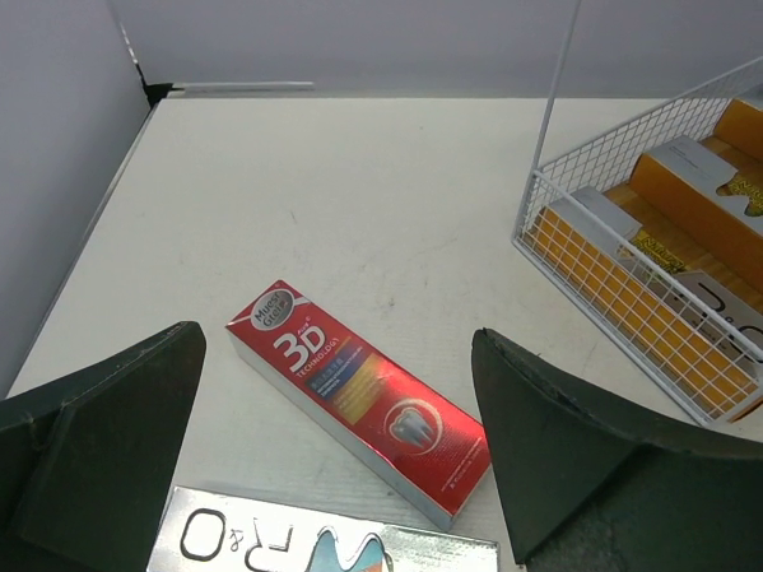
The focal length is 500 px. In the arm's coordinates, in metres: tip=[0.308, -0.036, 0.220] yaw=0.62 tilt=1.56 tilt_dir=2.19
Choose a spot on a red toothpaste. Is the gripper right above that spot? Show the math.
Red toothpaste: pixel (427, 447)
Where the gripper would land: (364, 515)
Gap right in the image ≈ 0.038 m
Gap up in the image ≈ 0.028 m
Image right, in the arm's axes = (cos(yaw), sin(yaw)) = (cos(0.62), sin(0.62)) = (0.814, 0.581)
Image up, in the arm's axes = (-sin(yaw), cos(yaw)) = (-0.581, 0.814)
Move = gap right × image right + gap up × image up = 0.038 × (0.814, 0.581) + 0.028 × (-0.581, 0.814) = (0.015, 0.045) m
Target = tip + move = (0.308, -0.036) + (0.015, 0.045) = (0.323, 0.009) m
Distance to move = √(0.015² + 0.045²) = 0.047 m
Lined up (within 0.02 m)? 0.047 ≥ 0.02, so no
